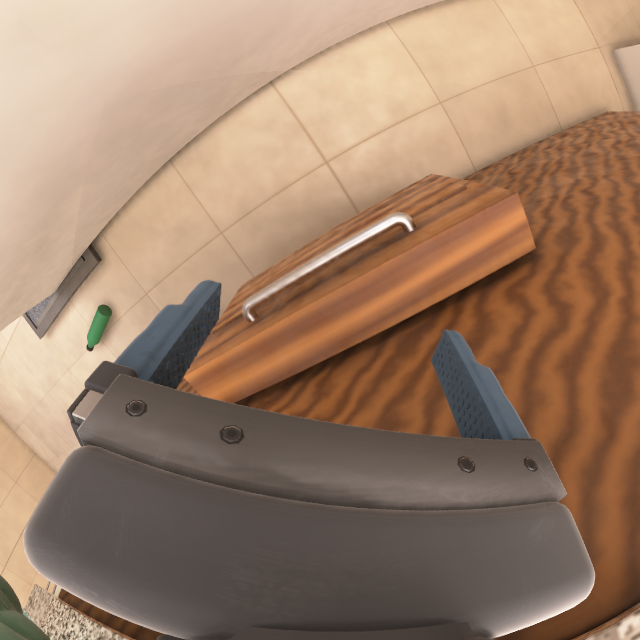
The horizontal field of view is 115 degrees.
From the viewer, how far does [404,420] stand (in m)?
0.244

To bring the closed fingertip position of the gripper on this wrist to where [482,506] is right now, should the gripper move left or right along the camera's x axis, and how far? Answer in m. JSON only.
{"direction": "right", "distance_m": 0.027}

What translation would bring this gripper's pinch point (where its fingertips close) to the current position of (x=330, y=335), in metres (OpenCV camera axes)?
(0.005, 0.015, 0.202)

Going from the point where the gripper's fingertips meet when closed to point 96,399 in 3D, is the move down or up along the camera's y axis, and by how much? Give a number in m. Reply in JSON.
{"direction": "down", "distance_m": 0.018}

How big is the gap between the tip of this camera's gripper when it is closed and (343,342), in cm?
20.8

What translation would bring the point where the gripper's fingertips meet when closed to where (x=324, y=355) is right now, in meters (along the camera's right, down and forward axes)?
(-0.001, 0.039, 0.215)

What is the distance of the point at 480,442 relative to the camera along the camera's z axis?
0.067 m

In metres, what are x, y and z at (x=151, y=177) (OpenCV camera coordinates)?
(-0.459, -0.388, 0.725)

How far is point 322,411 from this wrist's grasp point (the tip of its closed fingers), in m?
0.185

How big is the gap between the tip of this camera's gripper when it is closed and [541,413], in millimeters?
155

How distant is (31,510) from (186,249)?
226.3 cm

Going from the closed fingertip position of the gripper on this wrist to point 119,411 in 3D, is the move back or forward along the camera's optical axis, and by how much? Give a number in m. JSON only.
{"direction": "back", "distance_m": 0.099}

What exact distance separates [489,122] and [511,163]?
13.8cm

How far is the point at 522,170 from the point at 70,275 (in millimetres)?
1303

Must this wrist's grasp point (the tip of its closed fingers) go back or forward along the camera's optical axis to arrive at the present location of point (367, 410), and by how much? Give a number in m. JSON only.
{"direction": "forward", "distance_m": 0.126}

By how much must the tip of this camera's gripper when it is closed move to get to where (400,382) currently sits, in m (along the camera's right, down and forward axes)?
(0.068, 0.056, 0.130)

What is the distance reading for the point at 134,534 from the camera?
3.4 cm

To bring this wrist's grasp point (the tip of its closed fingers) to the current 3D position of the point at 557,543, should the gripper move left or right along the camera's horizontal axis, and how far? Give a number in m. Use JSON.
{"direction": "right", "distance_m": 0.042}

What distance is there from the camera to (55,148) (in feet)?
0.885

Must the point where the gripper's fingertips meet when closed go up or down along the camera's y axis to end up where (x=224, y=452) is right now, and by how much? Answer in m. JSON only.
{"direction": "down", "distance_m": 0.022}
